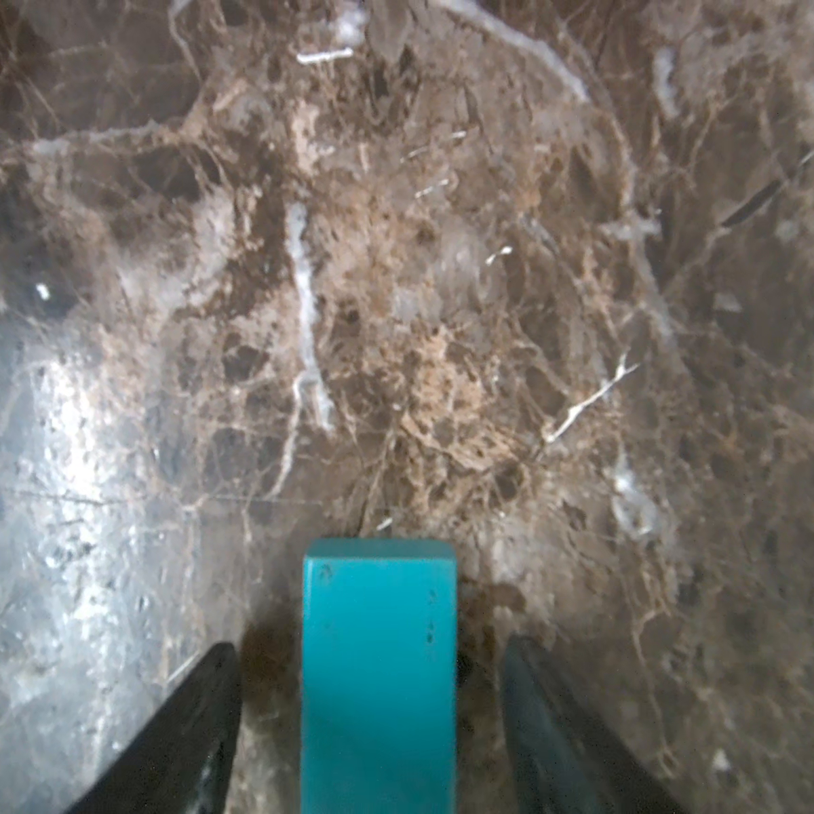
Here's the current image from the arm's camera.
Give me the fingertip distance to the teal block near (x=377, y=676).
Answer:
0.009 metres.
